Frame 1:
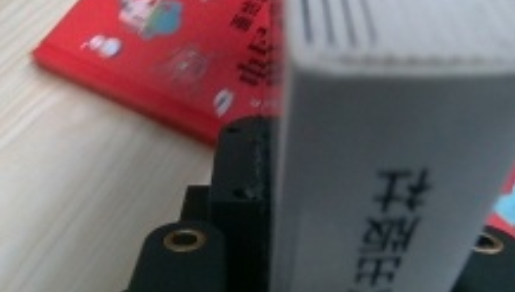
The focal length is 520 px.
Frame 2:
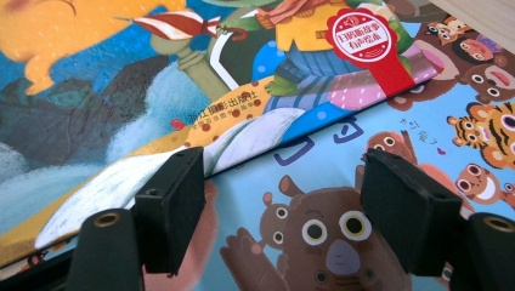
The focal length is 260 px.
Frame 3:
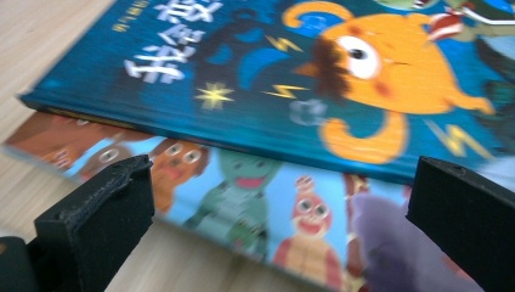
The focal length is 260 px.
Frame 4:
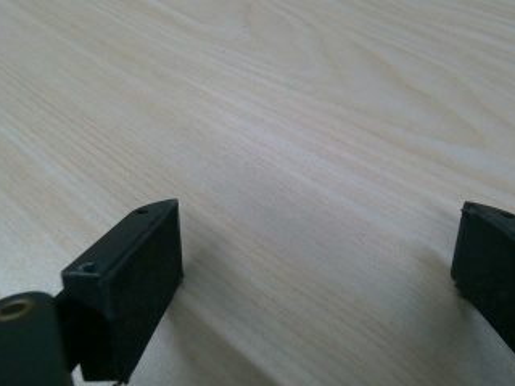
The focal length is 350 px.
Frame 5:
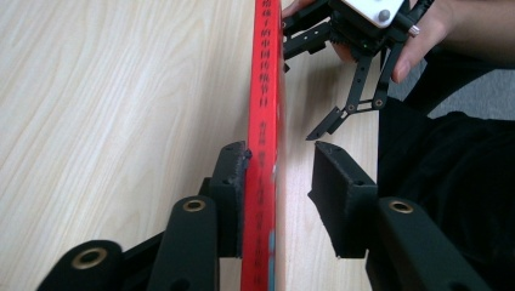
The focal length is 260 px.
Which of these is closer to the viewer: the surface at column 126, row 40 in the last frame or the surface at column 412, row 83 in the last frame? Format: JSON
{"answer": "surface at column 126, row 40 in the last frame"}

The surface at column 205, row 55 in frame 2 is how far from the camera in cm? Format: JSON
{"answer_cm": 11.6}

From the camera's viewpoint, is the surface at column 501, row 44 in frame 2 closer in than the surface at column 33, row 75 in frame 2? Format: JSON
{"answer": false}

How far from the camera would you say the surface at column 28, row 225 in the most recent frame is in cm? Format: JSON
{"answer_cm": 23.4}

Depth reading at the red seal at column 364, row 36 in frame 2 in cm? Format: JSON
{"answer_cm": 13.0}

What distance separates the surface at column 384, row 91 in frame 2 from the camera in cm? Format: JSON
{"answer_cm": 12.7}

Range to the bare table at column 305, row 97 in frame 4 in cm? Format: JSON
{"answer_cm": 13.4}

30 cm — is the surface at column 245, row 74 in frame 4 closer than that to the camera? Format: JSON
{"answer": true}

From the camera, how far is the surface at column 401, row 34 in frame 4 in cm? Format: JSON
{"answer_cm": 14.9}

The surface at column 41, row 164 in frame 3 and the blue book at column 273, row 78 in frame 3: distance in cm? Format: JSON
{"answer_cm": 12.3}

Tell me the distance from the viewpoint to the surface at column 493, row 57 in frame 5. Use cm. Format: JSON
{"answer_cm": 32.0}

